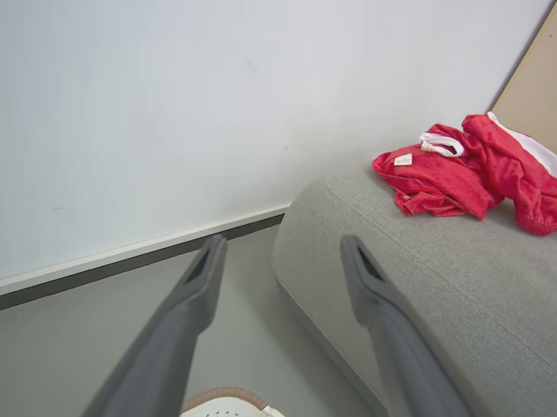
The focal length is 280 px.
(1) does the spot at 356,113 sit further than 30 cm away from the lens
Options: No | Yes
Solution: Yes
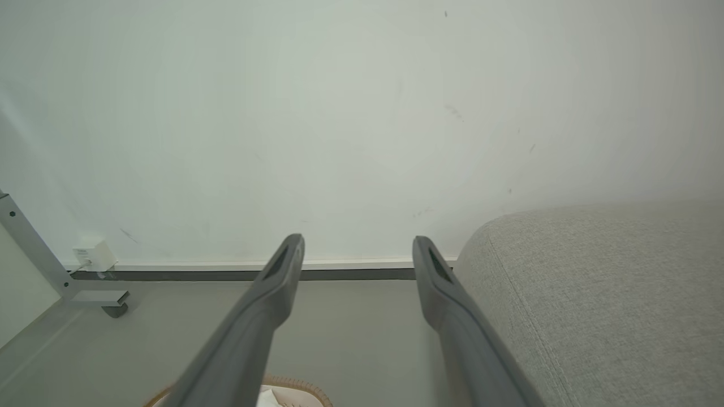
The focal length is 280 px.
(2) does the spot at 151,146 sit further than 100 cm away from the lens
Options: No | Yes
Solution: No
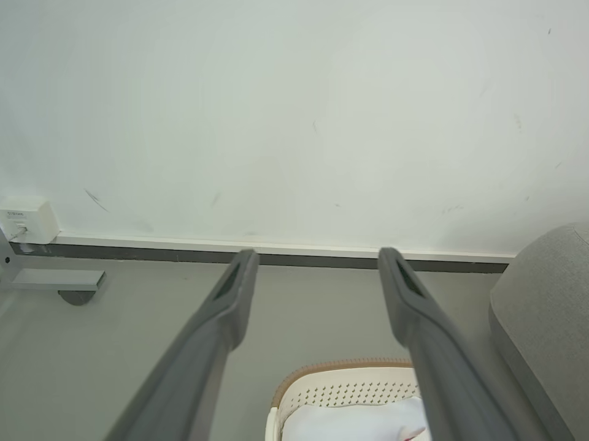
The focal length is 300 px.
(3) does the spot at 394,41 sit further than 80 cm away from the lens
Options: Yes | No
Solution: No
